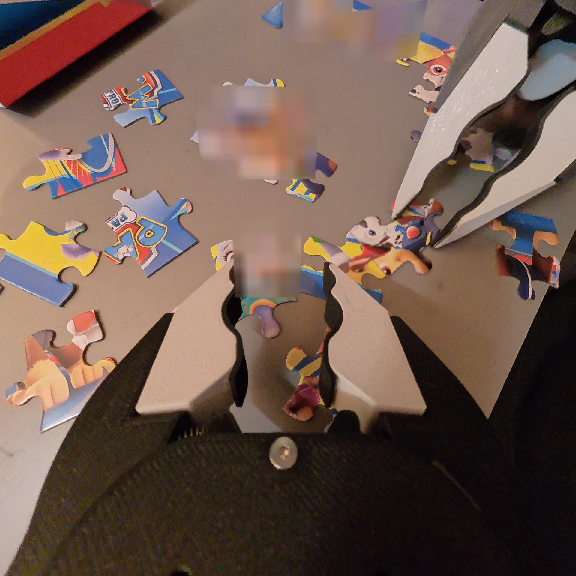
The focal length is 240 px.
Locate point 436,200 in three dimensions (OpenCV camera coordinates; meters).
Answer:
(0.118, -0.069, 0.192)

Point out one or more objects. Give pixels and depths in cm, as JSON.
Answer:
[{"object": "red box", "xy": [62, 40], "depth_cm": 19.7}]

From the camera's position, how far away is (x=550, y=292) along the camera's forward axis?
0.220m

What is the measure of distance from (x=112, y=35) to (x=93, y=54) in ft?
0.099

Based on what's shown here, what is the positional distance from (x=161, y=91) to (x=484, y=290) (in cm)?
31.2

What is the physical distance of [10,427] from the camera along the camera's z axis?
0.452 ft

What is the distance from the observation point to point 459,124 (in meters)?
0.138

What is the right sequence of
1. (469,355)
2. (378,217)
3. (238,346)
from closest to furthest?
1. (238,346)
2. (469,355)
3. (378,217)

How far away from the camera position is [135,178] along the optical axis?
7.50 inches

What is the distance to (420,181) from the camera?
0.156m

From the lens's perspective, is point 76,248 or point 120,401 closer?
point 120,401

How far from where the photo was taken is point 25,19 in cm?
17.9

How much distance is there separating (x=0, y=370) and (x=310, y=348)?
18.9 centimetres

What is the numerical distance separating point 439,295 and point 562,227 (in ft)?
0.398

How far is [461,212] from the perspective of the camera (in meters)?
0.156

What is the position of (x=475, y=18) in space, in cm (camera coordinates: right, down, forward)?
(9.4, -13.5, 12.1)

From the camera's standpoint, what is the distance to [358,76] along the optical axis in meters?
0.230

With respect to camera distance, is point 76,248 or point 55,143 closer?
point 76,248
